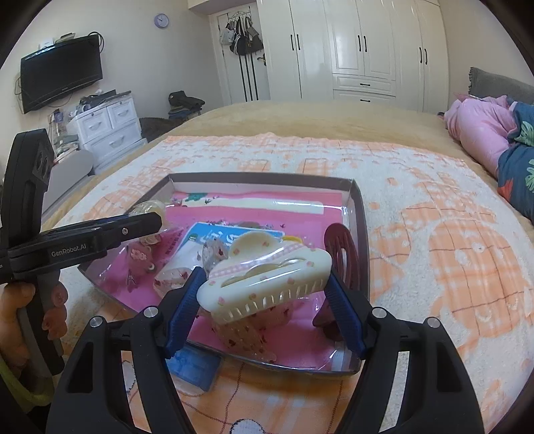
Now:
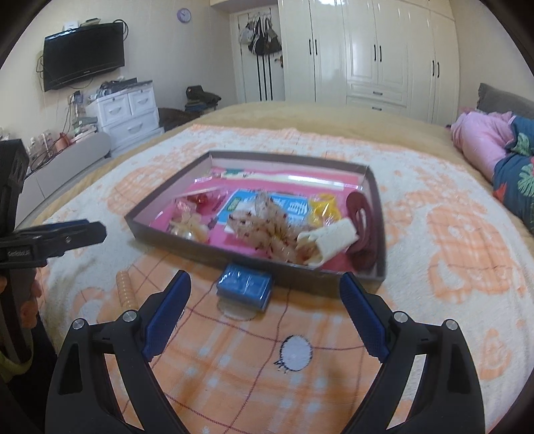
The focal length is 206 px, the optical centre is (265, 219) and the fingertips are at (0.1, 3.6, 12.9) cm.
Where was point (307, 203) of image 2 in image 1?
[276, 238]
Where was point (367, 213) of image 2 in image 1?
[349, 250]
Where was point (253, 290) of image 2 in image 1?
[194, 373]
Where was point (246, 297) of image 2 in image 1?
[187, 379]
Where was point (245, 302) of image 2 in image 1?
[188, 381]
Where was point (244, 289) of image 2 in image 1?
[183, 370]
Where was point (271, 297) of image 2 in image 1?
[220, 374]
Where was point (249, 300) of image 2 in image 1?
[191, 382]
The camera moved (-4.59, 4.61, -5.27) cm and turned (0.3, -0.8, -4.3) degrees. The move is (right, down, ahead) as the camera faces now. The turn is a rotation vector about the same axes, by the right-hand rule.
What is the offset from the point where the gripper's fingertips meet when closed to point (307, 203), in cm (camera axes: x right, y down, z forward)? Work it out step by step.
Same point in image 1: (276, 238)
Lens distortion: small
Corrected for the turn = (276, 238) rotated by (-0.3, 0.8, 4.3) degrees = (277, 240)
Shift in y = 240 - 203 = 37 px
Pixels from centre = 240 - 219 = 21 px
Depth = (focal length * move down - pixels from centre * move ahead) / shift = (206 * 4.61 - 21 * (-5.27)) / 37 = (949.66 - (-110.67)) / 37 = 1060.33 / 37 = 28.7 cm
Right of the camera: about 6.1 cm
Down from the camera: about -2.3 cm
Offset = (right, down, depth) - fingertips = (6.1, -2.3, 28.7) - (0.1, 3.6, 12.9) = (6.0, -5.9, 15.8) cm
Would closing now pinch that exact spot? no
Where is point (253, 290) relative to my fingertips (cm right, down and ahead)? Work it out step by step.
Same point in image 1: (194, 373)
Lens distortion: too large to triangulate
Depth by eye: about 15.5 cm
Right of the camera: about -0.9 cm
Down from the camera: about 5.6 cm
Offset = (right, down, depth) - fingertips = (-0.9, 5.6, 15.5) - (0.1, 3.6, 12.9) = (-1.0, 2.0, 2.6) cm
Would closing now pinch that exact spot? no
